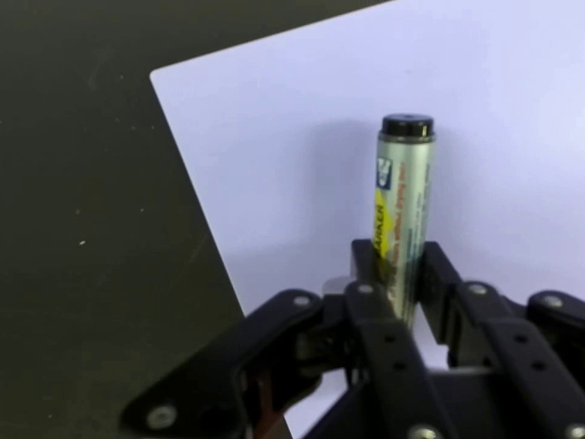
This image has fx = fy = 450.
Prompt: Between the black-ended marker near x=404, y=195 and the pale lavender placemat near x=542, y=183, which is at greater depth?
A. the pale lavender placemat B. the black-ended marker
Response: A

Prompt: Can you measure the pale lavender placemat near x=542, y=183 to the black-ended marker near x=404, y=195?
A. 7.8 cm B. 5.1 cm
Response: A

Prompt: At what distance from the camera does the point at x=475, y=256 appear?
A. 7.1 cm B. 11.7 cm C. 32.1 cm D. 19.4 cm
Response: D

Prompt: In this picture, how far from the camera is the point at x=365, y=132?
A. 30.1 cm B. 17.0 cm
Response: B

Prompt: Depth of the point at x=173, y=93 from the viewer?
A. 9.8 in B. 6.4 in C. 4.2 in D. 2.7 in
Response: B

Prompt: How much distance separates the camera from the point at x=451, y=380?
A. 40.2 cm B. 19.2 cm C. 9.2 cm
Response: C

